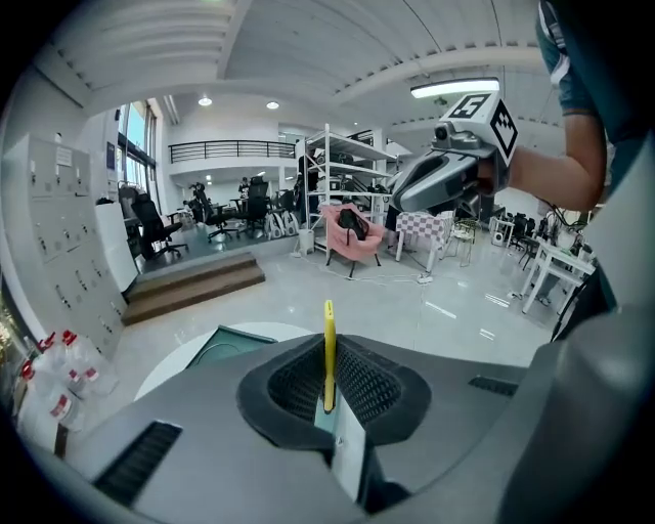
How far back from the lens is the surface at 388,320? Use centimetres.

167.0 centimetres

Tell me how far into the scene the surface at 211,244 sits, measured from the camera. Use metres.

3.200 metres

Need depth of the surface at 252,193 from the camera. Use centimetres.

377.7 centimetres

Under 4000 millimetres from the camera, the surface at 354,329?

Yes

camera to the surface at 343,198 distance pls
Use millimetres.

3649 millimetres

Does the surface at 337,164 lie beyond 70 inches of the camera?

Yes

